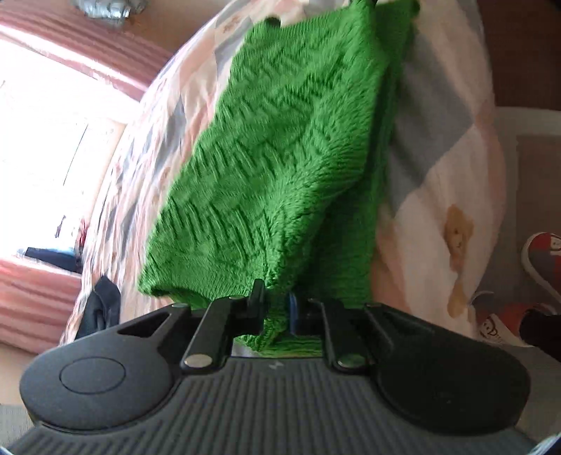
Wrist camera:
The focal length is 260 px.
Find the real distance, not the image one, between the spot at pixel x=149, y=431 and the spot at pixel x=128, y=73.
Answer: From the spot at pixel x=149, y=431 to the spot at pixel x=128, y=73 it is 83 in.
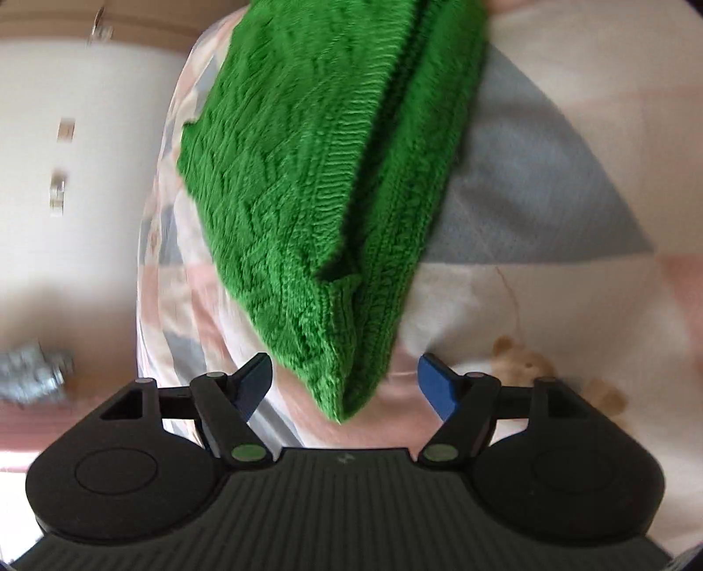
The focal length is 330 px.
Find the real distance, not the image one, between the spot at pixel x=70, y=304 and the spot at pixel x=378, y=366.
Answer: From the spot at pixel x=70, y=304 to the spot at pixel x=378, y=366 it is 82 in.
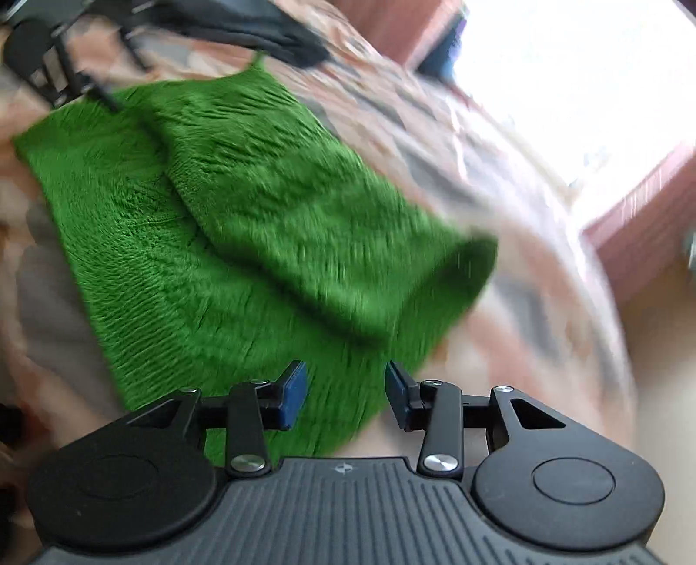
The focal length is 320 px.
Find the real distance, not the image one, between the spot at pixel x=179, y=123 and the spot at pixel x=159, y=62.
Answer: From the spot at pixel x=179, y=123 to the spot at pixel x=159, y=62 it is 10 in.
